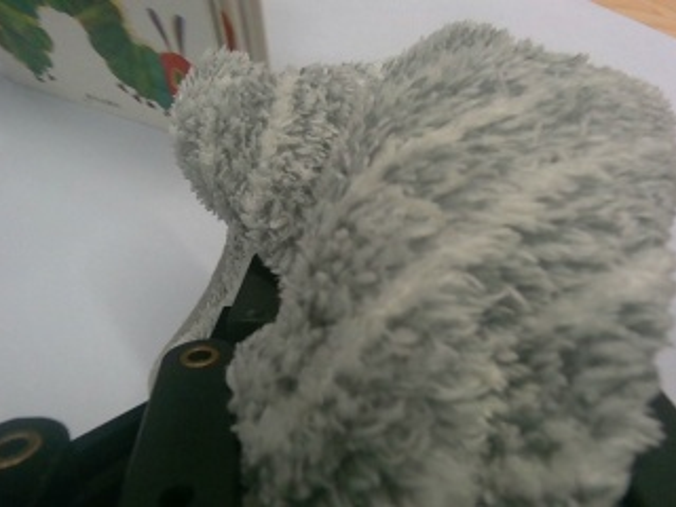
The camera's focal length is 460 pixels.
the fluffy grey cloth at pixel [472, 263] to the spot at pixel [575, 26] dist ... 35.3cm
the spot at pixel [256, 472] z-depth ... 6.2cm
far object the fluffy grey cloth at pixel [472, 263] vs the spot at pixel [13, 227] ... the spot at pixel [13, 227]
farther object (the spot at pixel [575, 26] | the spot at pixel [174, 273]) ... the spot at pixel [575, 26]
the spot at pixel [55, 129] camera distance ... 27.9cm
